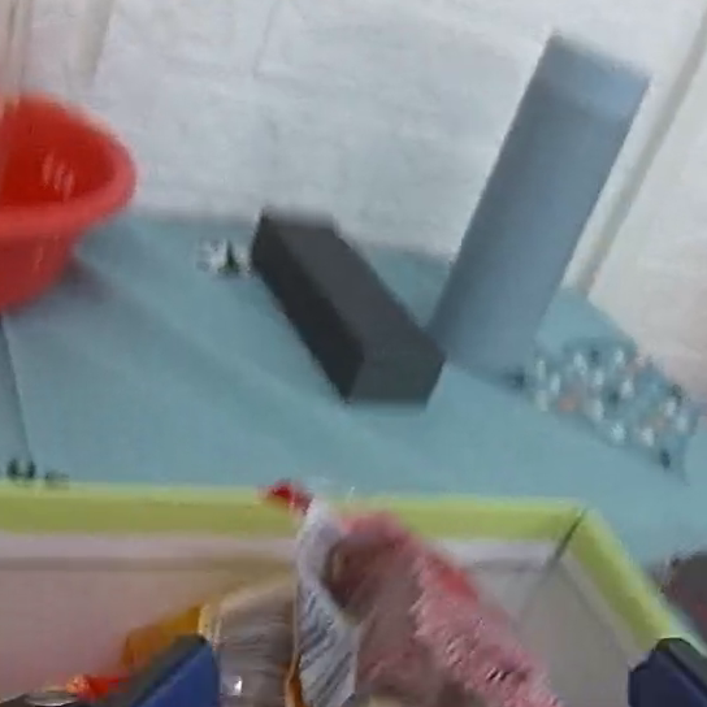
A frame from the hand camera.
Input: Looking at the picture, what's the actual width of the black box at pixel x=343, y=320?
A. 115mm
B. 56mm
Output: B. 56mm
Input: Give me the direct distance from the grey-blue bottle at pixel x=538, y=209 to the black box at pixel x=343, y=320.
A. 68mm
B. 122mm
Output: B. 122mm
